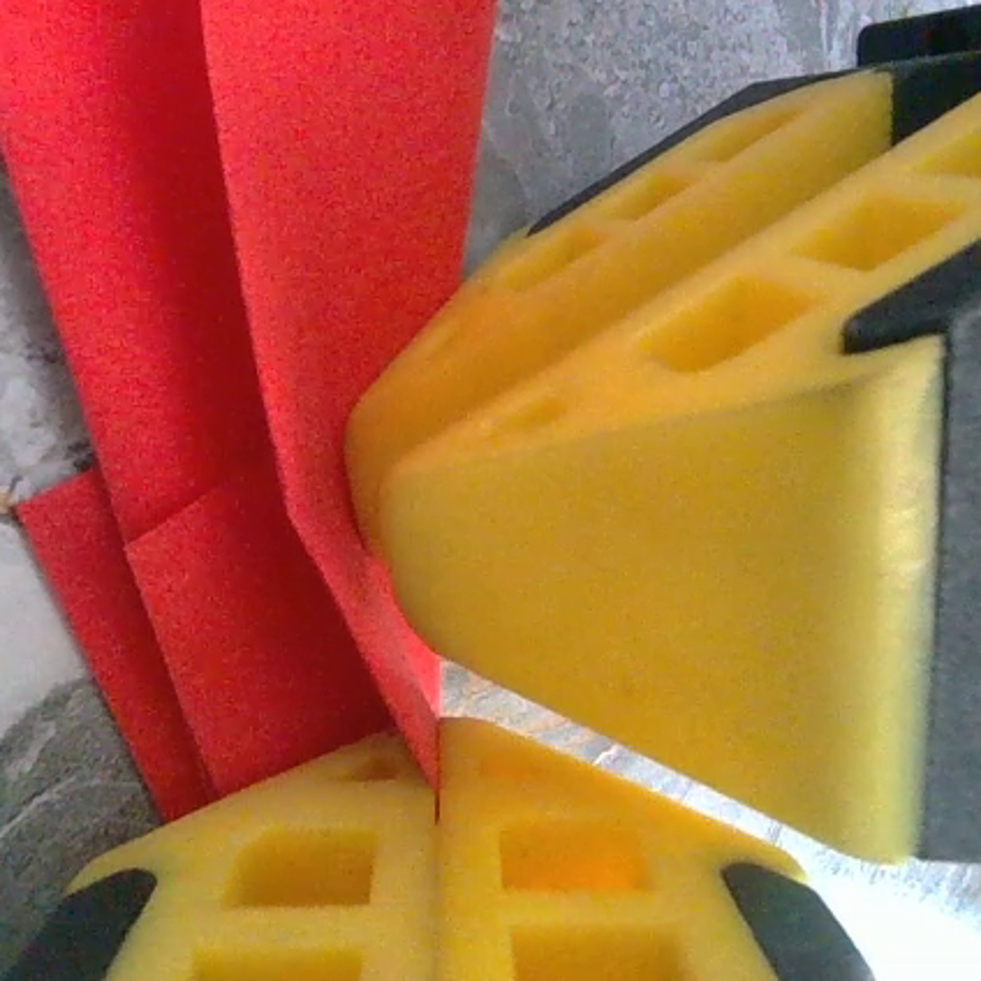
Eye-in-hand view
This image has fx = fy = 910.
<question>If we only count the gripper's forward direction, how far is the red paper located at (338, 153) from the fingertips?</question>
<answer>approximately 1.6 cm</answer>
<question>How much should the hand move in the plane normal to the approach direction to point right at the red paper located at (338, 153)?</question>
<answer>0.9 cm to the left, then 5.9 cm up</answer>
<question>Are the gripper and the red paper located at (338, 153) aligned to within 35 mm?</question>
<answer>nope</answer>
